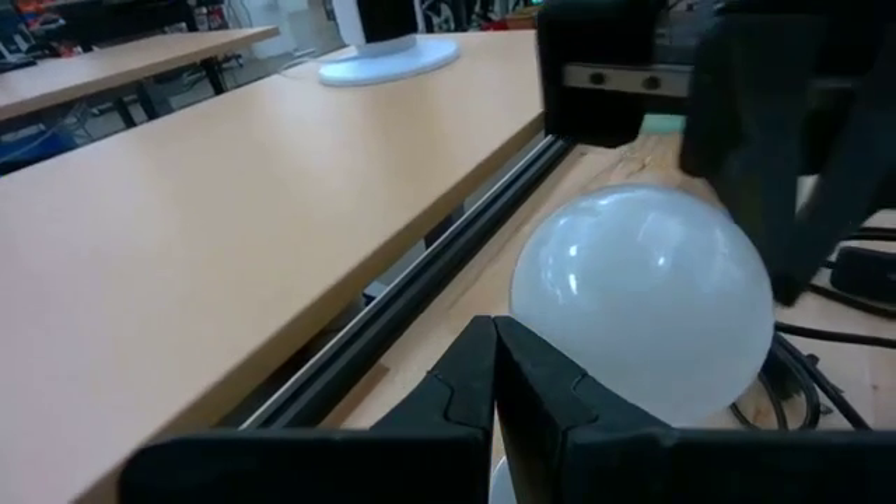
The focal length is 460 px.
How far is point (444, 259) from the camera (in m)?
0.34
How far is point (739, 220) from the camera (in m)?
0.12
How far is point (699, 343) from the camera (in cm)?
9.3
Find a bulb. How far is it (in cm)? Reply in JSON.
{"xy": [641, 289], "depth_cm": 9.5}
